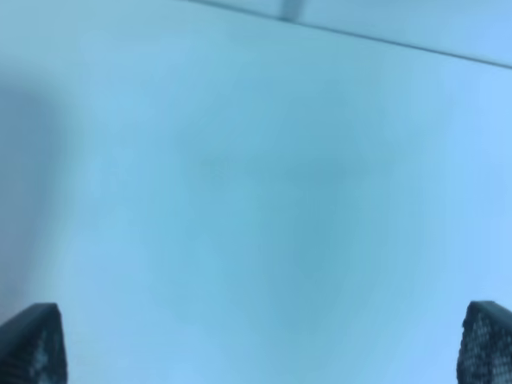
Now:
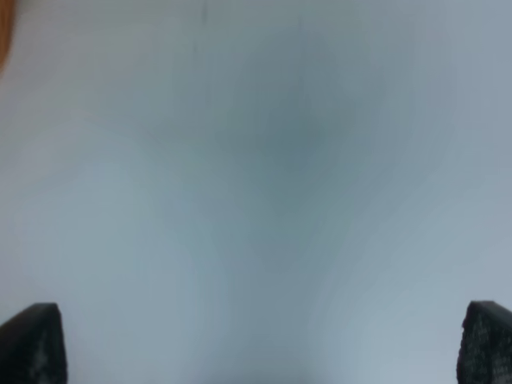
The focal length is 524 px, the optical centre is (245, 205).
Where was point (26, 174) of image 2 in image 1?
out of view
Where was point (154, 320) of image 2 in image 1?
out of view
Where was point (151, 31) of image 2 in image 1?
out of view
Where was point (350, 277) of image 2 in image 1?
out of view
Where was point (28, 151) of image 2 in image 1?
out of view
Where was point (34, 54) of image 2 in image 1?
out of view
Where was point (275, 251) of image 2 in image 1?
out of view
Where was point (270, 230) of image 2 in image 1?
out of view
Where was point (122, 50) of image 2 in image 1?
out of view
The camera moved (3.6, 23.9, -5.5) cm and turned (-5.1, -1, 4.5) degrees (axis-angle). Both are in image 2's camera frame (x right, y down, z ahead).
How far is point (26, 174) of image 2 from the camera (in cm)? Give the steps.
In image 1: out of view, so can't triangulate
Estimated depth ≈ 38.9 cm
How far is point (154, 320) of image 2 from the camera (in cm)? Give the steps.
In image 1: out of view, so can't triangulate
Estimated depth ≈ 39.3 cm
